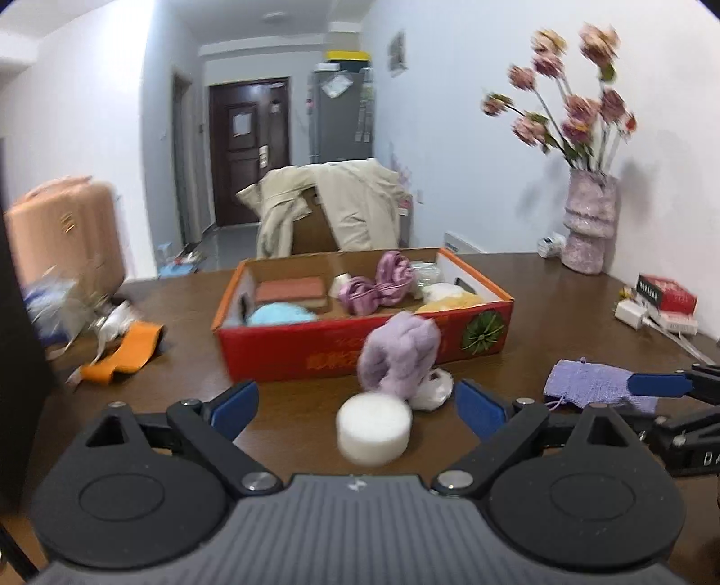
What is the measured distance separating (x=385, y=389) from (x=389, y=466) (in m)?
0.069

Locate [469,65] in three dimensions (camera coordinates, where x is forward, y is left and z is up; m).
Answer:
(1.139, -0.479, 1.020)

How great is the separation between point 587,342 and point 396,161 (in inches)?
87.07

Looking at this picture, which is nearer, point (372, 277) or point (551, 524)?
point (551, 524)

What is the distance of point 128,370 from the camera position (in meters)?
0.345

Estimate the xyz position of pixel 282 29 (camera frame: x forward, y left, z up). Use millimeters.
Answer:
(3161, 973, 3442)

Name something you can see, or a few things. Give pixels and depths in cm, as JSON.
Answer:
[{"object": "rolled lilac towel", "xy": [401, 356], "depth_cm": 26.7}, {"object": "white crumpled bag", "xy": [434, 387], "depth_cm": 30.9}, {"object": "white foam cylinder", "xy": [374, 428], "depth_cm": 25.3}, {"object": "coat", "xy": [353, 202], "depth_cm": 117.8}, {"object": "lilac knit pouch", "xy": [594, 383], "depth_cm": 28.3}, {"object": "orange cloth", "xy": [126, 351], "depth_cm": 37.4}]

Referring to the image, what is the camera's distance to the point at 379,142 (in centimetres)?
269.3

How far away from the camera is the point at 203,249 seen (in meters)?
3.620

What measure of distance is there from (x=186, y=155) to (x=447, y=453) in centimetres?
425.5

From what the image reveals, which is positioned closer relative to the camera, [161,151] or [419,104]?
[419,104]

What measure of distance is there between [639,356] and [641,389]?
19.4cm

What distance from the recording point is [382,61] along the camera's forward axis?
2.289 meters

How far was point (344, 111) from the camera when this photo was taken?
2.745m

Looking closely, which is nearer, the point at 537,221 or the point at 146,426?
the point at 146,426

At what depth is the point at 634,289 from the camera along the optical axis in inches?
23.16

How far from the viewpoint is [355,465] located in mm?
252

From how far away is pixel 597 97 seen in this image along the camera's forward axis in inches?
22.36
